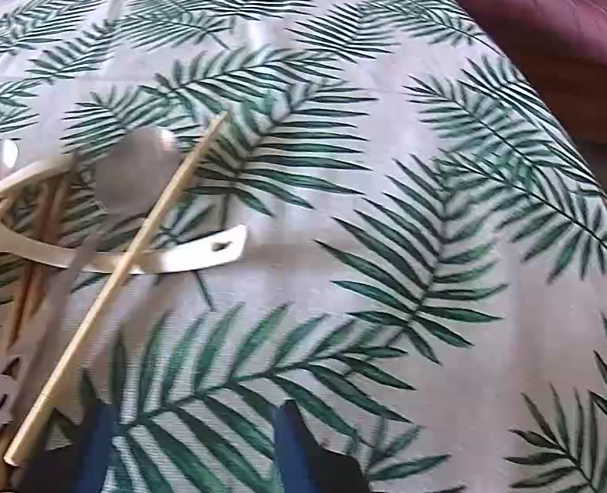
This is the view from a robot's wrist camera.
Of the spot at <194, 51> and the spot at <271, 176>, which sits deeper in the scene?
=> Between the spot at <271, 176> and the spot at <194, 51>, the one that lies farther from the camera is the spot at <194, 51>.
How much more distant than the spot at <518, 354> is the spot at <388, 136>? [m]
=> The depth of the spot at <388, 136> exceeds that of the spot at <518, 354> by 0.080 m.
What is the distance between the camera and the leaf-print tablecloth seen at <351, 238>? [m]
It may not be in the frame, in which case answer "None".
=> Relative to the camera, the leaf-print tablecloth seen at <351, 238> sits at a depth of 0.204 m.
